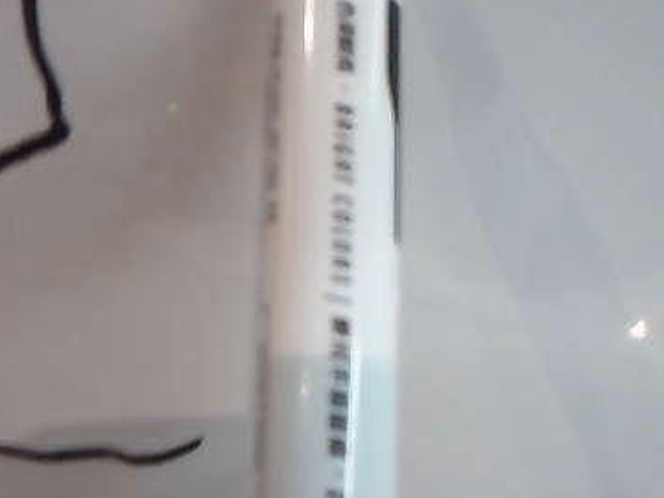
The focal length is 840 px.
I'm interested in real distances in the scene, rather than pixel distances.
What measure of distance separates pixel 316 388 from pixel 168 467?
104 millimetres

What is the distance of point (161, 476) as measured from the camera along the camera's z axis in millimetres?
176

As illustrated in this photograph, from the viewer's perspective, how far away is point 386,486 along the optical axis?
8.2 centimetres

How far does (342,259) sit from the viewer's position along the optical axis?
8.3 cm

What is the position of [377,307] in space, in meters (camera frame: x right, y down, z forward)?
(0.005, 0.006, 0.084)

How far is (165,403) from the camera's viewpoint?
16.8cm

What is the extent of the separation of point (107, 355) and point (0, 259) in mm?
26

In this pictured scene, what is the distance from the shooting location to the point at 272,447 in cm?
8.2

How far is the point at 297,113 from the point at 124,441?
0.367 feet

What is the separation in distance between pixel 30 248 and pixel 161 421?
0.136 ft

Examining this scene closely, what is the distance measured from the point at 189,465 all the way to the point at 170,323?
0.033m

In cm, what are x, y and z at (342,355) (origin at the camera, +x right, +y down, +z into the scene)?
(0.1, 1.0, 8.2)

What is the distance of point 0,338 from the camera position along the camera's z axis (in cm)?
17.1

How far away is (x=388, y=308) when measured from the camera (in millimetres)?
85

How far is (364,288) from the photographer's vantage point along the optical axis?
0.083 m

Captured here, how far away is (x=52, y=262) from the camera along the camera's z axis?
0.160 m

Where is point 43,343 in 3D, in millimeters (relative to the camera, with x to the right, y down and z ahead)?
(-56, 19, 168)
